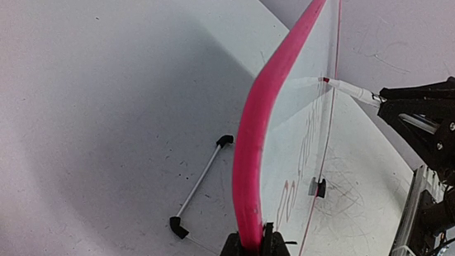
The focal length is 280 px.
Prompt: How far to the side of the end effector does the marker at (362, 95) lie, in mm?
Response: Should be 84 mm right.

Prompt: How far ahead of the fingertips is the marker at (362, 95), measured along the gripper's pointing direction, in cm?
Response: It's 13.5 cm.

